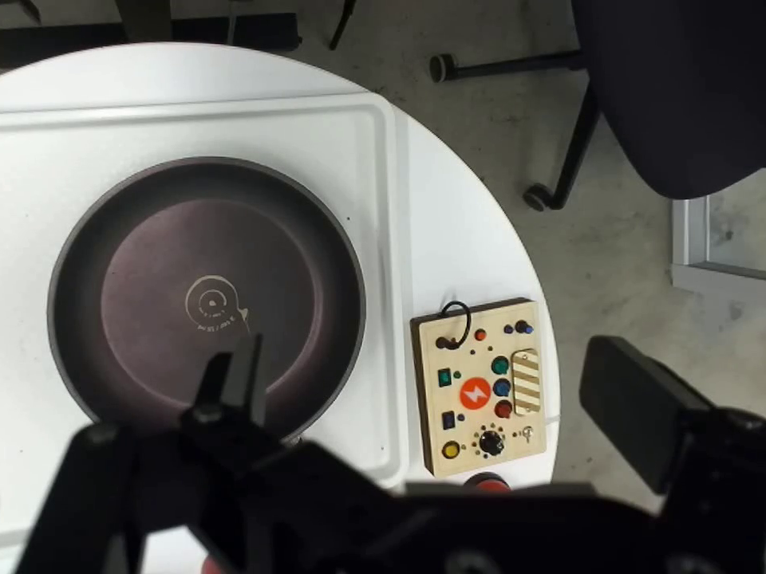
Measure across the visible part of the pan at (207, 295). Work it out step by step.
Real size ~ 30.4 cm
Edges: (49, 293), (364, 300)
Size in the image = sqrt((364 - 49)**2 + (300 - 293)**2) = 315 px
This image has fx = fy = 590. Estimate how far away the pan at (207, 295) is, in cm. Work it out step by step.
Depth = focal length * real size / size in the image = 590 * 30.4 / 315 = 56.9 cm
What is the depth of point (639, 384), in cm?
13.4
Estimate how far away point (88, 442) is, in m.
0.105
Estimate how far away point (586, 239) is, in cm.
136.6
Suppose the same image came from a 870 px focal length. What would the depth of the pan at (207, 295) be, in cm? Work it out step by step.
Depth = focal length * real size / size in the image = 870 * 30.4 / 315 = 84.0 cm
